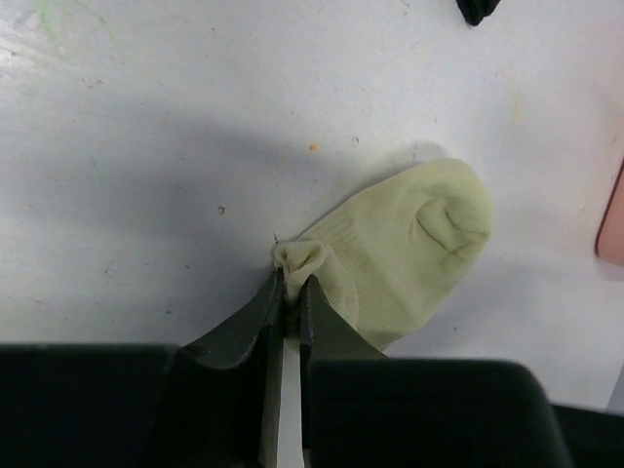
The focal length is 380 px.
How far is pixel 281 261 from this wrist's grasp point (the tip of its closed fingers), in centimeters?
1.0

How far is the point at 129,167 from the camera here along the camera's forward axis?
11.5 centimetres

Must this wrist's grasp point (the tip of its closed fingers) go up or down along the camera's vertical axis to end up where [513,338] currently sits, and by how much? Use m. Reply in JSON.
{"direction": "down", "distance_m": 0.061}

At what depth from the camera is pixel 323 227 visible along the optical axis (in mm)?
158

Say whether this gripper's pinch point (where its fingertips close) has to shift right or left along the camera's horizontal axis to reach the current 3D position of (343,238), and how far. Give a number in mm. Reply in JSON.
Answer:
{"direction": "right", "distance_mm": 20}

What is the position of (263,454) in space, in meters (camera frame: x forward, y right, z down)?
(0.077, -0.010, 0.045)

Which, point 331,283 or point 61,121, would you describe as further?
point 331,283

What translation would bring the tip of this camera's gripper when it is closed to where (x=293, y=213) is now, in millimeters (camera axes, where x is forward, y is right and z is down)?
(3, -1, -27)

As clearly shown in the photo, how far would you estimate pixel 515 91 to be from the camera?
21.3cm

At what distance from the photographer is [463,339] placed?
0.823 feet

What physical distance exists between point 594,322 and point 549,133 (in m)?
0.25

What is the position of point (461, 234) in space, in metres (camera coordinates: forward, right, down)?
(0.181, 0.072, -0.001)

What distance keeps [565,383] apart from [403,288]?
0.33 m

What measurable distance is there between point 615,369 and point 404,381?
60.7 centimetres

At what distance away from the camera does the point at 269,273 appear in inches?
6.03

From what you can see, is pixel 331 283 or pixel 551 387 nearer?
pixel 331 283

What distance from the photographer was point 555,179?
0.869ft

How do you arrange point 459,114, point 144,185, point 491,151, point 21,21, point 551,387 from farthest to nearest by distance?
point 551,387, point 491,151, point 459,114, point 144,185, point 21,21

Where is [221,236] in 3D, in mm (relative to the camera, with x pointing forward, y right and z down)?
(138, -32, 0)

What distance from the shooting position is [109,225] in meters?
0.12

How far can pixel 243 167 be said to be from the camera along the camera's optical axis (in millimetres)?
136

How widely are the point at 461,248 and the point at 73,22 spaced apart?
171mm

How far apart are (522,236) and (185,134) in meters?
0.23

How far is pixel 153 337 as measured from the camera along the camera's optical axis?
5.25 inches

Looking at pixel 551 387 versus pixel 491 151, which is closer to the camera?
pixel 491 151

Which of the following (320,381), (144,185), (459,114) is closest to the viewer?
(320,381)

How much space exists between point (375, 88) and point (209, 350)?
0.13 m
